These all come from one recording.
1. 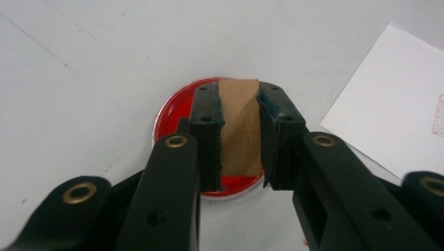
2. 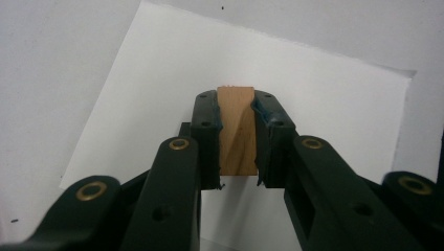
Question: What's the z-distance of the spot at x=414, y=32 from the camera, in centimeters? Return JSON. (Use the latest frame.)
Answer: {"value_cm": 12.1}

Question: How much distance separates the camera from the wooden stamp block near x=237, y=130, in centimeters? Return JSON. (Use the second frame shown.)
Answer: {"value_cm": 10.0}

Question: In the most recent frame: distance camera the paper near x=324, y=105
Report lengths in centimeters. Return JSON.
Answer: {"value_cm": 11.4}

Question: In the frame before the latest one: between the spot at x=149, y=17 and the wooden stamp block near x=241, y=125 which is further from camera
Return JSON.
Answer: {"value": "spot at x=149, y=17"}

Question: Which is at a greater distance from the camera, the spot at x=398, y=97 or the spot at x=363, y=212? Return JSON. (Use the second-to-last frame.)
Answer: {"value": "spot at x=398, y=97"}

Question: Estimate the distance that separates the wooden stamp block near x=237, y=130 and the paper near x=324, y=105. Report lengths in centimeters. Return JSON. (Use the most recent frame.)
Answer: {"value_cm": 4.8}

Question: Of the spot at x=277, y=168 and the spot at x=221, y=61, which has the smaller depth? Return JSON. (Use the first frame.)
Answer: {"value": "spot at x=277, y=168"}

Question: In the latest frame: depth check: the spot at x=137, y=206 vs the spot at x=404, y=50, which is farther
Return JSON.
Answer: {"value": "spot at x=404, y=50"}

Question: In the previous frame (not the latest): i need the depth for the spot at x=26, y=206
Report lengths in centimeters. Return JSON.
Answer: {"value_cm": 15.6}

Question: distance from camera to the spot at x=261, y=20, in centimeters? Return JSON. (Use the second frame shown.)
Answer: {"value_cm": 12.2}

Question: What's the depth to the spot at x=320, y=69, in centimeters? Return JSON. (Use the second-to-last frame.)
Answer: {"value_cm": 18.3}

